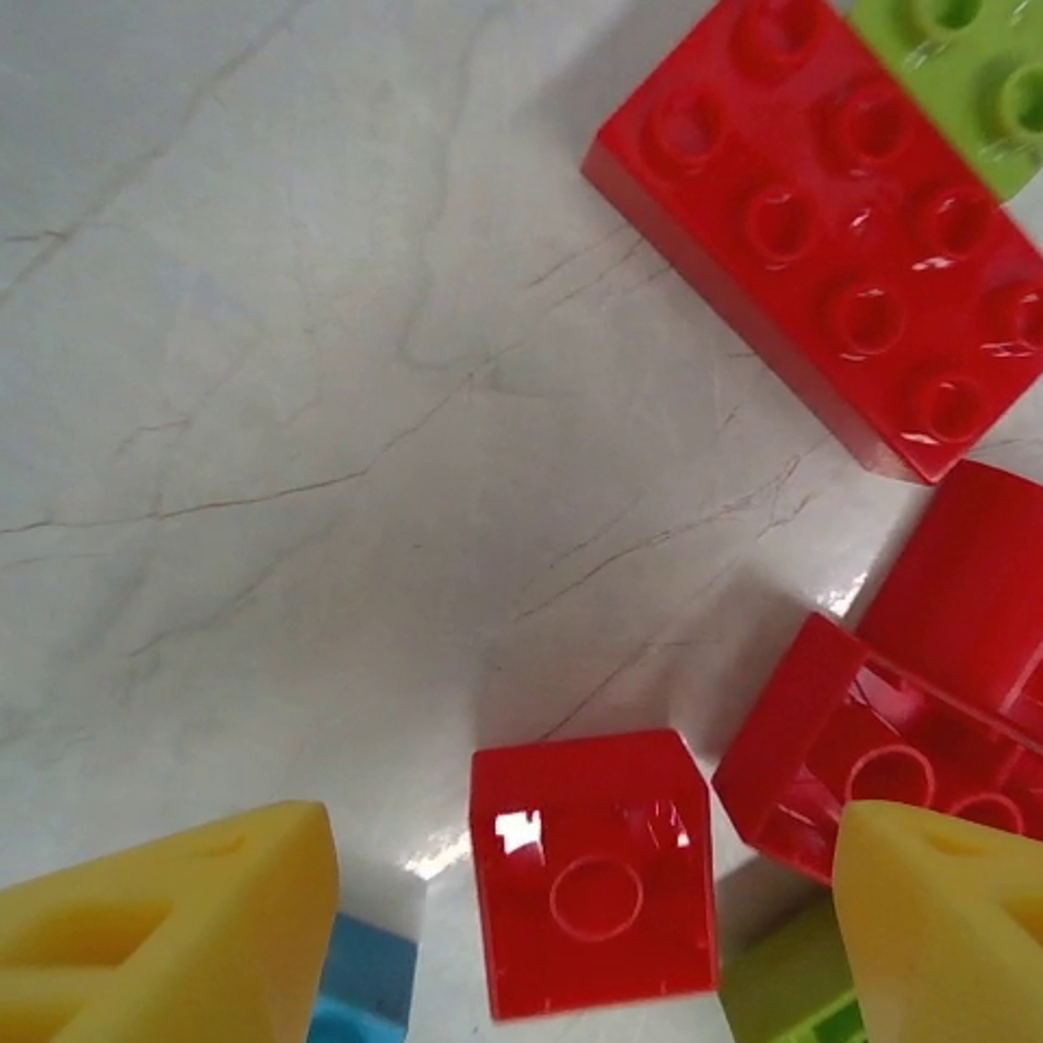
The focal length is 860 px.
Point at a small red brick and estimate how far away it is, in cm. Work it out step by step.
Position in the image: (592, 900)
Endpoints: (475, 887), (711, 860)
Size in the image = √((711 − 475)² + (887 − 860)²) = 238 px
True size ≈ 3.2 cm
Depth = focal length × true size / size in the image = 860 × 3.2 / 238 = 11.6 cm
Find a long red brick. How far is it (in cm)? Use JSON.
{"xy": [842, 242], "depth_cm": 10.7}
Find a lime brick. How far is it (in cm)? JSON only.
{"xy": [1015, 66], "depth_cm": 10.5}
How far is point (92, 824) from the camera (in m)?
0.128
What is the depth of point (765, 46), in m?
0.100
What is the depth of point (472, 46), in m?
0.117
